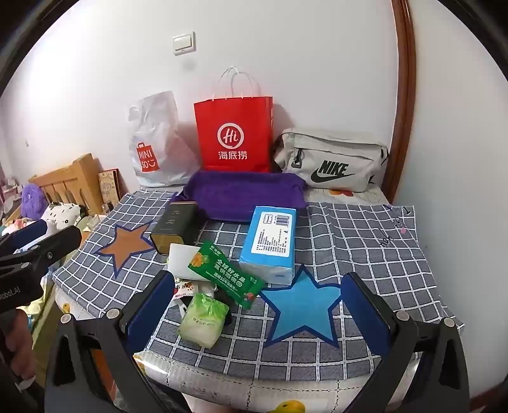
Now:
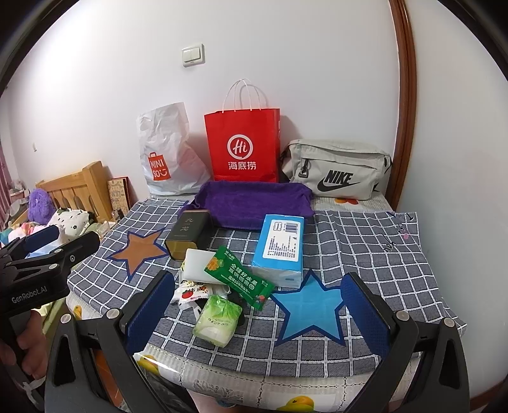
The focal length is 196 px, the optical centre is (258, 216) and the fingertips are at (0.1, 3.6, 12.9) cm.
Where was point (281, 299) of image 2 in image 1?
[271, 297]
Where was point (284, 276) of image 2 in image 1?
[273, 273]
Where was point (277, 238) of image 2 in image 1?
[266, 231]
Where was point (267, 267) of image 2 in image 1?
[256, 263]
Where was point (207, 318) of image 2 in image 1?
[192, 317]
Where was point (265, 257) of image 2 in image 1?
[254, 252]
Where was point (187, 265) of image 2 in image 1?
[171, 261]
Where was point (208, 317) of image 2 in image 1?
[193, 316]
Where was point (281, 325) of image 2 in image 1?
[270, 325]
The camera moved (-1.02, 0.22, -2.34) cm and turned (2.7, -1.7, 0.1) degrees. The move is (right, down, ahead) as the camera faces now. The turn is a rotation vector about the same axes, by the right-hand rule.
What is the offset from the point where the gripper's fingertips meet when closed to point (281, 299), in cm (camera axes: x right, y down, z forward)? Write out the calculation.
In image 1: (271, 297)
Lens distortion: small
Without the rotation = (271, 297) rotated by (-2.7, 1.7, -0.1) degrees = (277, 308)
Shift in y = 308 - 299 = 9 px, too small to triangulate
Depth by eye ~ 32.6 cm
Right of the camera ~ 4.2 cm
Down from the camera ~ 14.9 cm
From the fingertips = (right, down, depth) - fingertips = (4.2, 14.9, 32.6) - (0.1, 3.6, 12.9) = (4.1, 11.3, 19.7) cm
Between the fingers? no
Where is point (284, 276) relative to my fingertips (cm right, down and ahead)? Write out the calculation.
In image 1: (273, 273)
Lens distortion: small
Without the rotation = (273, 273) rotated by (-2.7, 1.7, -0.1) degrees = (279, 283)
Shift in y = 283 - 276 = 7 px, too small to triangulate
Depth by eye ~ 33.3 cm
Right of the camera ~ 4.6 cm
Down from the camera ~ 10.8 cm
From the fingertips = (right, down, depth) - fingertips = (4.6, 10.8, 33.3) - (0.1, 3.6, 12.9) = (4.5, 7.2, 20.4) cm
Between the fingers? no
